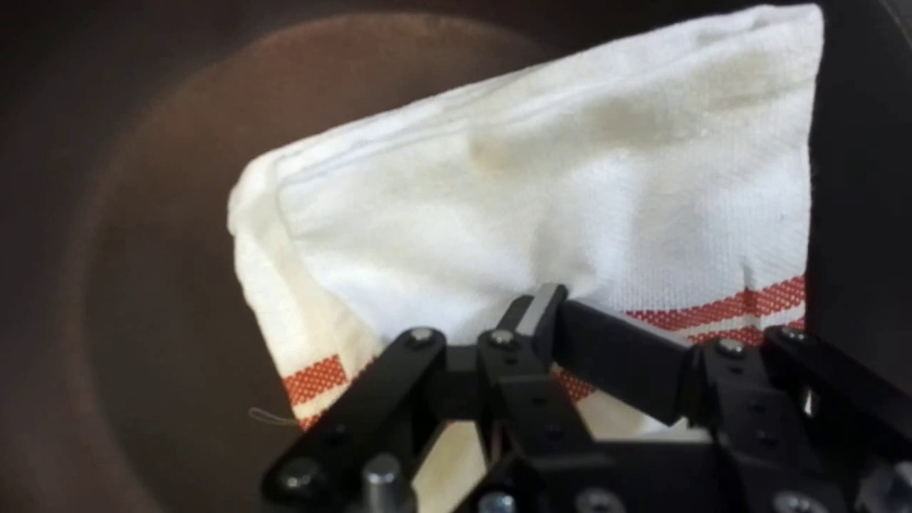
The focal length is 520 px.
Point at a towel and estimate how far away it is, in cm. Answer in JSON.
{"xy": [570, 178], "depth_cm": 15.1}
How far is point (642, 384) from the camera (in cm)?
13.1
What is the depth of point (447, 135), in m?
0.152
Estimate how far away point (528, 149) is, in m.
0.150
